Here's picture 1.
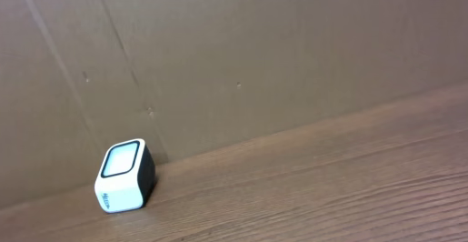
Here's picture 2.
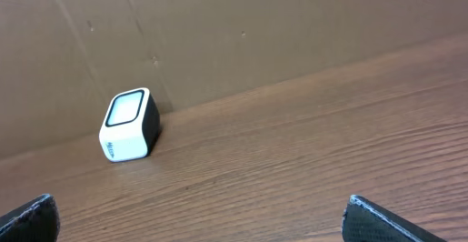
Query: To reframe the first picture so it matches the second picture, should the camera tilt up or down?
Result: down
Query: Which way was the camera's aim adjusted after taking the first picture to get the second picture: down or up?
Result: down
